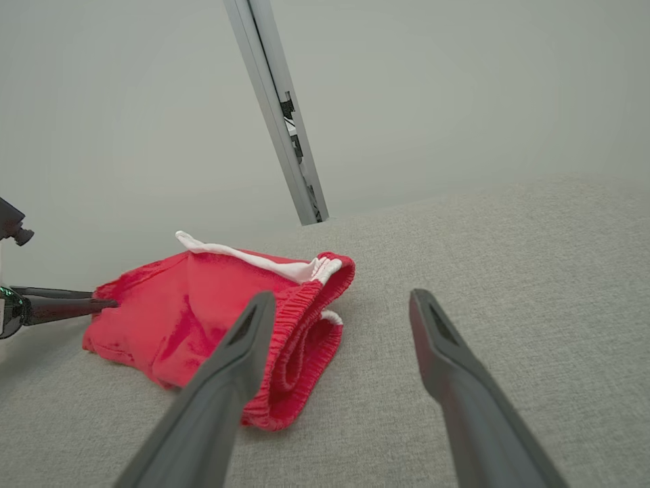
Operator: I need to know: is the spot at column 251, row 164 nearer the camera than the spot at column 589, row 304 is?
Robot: no
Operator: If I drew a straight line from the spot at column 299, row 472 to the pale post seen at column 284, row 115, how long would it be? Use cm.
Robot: 60.5cm
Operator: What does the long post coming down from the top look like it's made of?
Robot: It looks like it's made of silvery metal, perhaps aluminium.
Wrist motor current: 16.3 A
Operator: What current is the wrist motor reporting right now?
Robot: The wrist motor is reporting a current of 16.3 A.
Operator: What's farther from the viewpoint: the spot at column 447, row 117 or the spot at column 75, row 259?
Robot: the spot at column 75, row 259
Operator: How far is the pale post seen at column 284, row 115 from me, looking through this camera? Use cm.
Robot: 65.0cm
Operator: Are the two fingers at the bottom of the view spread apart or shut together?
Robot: Open, spread apart
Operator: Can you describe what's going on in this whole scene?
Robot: A bunched-up red garment with white trim lies on a grey, fabric-like surface, with a dark gripper touching it from the left. Two grey fingers reach in from the bottom edge, and a silvery post hangs down in front of a plain pale background.
